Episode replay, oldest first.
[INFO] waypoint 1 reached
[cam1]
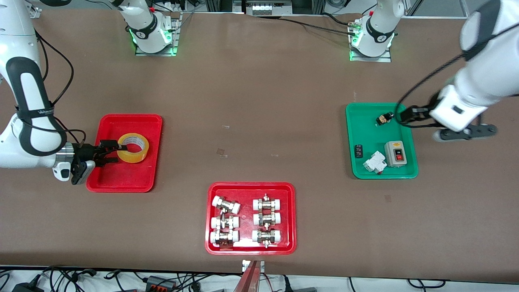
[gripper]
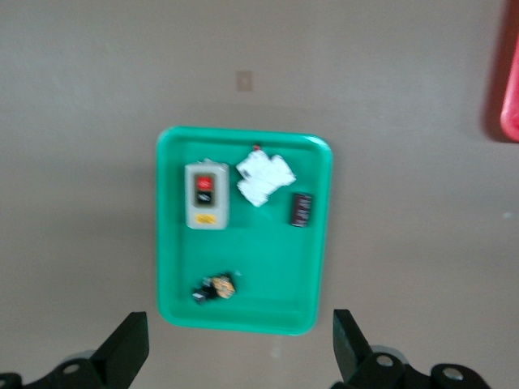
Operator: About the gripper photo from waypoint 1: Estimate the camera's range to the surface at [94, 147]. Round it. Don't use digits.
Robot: Fifty centimetres.
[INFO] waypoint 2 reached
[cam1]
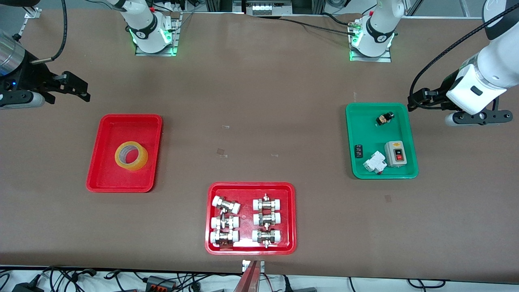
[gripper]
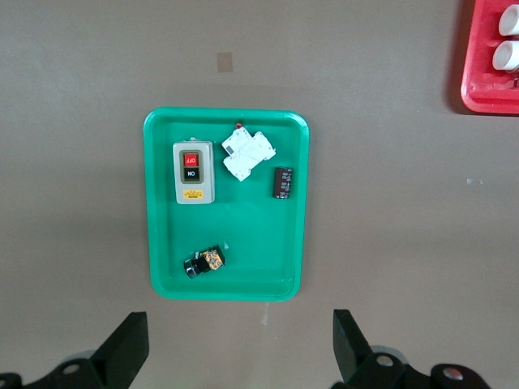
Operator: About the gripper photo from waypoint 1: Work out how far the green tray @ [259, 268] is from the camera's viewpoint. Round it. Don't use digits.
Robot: Fifty-three centimetres.
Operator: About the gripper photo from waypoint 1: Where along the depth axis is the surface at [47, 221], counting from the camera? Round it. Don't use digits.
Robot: Fifty-three centimetres.
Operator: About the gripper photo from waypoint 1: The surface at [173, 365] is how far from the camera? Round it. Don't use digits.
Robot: Fifty-eight centimetres.
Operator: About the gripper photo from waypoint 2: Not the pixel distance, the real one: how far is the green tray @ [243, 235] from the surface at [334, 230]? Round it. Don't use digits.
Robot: Sixteen centimetres.
